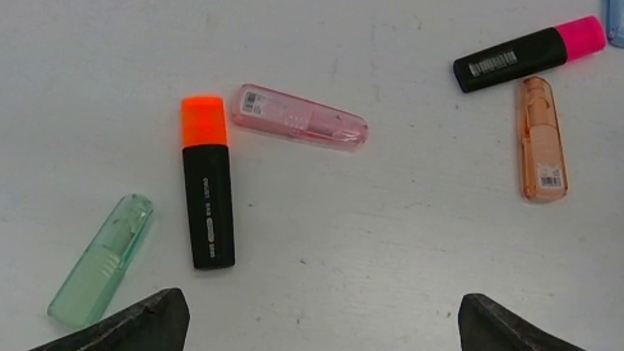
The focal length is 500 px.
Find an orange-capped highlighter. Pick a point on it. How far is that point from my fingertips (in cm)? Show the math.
Where the fingertips would meet: pixel (320, 303), depth ≈ 14.9 cm
Orange-capped highlighter: pixel (540, 134), depth ≈ 32.2 cm
Ahead = object depth - fingertip depth = 32.2 - 14.9 = 17.3 cm
Right of the fingertips ≈ 13.6 cm
Down from the fingertips ≈ -8.9 cm
Straight-line distance = sqrt(ahead^2 + right^2 + down^2) = sqrt(17.3^2 + 13.6^2 + (-8.9)^2) = 23.7 cm
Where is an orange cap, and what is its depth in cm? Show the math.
Position in the image: (202, 114)
Opposite edges: (181, 123), (224, 120)
Apparent size = sqrt((224 - 181)^2 + (123 - 120)^2) = 43 px
Actual size ≈ 2.6 cm
Depth = focal length * actual size / apparent size = 500 * 2.6 / 43 = 30.2 cm
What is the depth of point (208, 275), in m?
0.298
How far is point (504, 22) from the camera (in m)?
0.350
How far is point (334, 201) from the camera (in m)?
0.314
